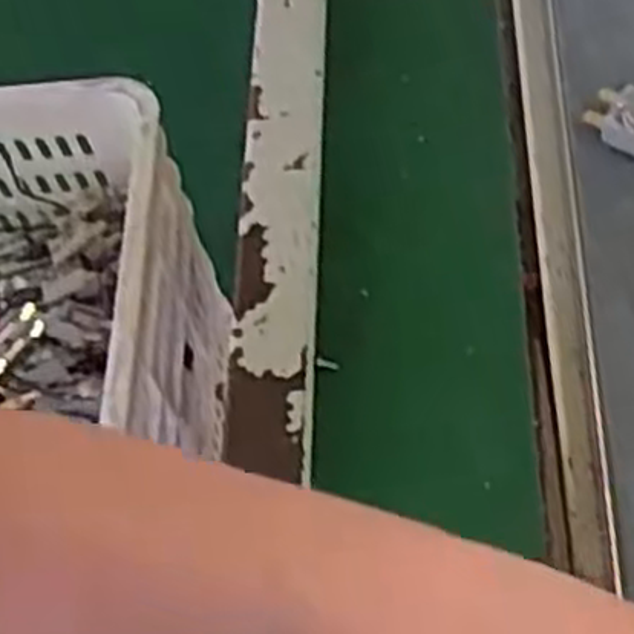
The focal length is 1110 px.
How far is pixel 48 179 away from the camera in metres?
0.866

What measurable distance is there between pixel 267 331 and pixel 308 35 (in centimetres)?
18.9

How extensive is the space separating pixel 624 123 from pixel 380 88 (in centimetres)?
13.5

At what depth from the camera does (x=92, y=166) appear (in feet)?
2.786

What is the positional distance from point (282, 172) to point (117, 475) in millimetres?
269

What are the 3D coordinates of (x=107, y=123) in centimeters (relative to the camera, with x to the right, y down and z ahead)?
(-14.8, -13.9, 81.4)

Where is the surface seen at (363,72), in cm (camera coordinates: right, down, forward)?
(2.5, -12.9, 58.4)

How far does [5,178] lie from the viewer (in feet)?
2.854

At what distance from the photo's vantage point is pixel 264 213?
1.841ft

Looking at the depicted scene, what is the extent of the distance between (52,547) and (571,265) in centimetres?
27.4

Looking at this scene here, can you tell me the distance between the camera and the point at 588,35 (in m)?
0.548

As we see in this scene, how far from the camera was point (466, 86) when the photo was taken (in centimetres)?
56.0

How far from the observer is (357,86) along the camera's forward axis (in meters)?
0.582

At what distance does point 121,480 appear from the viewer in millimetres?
333

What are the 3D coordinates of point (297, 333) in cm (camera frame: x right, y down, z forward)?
(-0.8, 0.7, 51.8)

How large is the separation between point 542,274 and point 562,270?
1.1 cm

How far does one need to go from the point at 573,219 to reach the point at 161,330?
13.43 inches

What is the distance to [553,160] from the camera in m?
0.548
